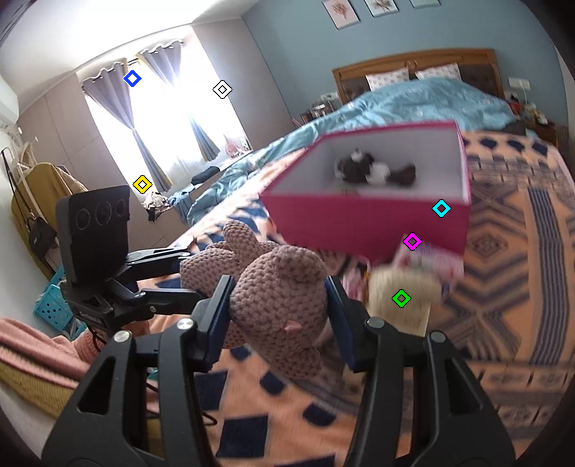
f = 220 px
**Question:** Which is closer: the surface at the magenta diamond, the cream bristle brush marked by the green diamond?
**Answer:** The cream bristle brush marked by the green diamond.

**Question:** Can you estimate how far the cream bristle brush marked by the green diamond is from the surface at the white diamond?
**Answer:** 270.2 centimetres.

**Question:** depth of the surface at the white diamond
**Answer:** 216.4 centimetres.

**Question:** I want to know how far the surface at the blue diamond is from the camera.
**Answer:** 169.8 centimetres.

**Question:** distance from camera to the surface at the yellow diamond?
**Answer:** 204.9 centimetres.

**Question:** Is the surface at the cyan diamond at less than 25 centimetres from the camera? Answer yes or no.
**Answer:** Yes.

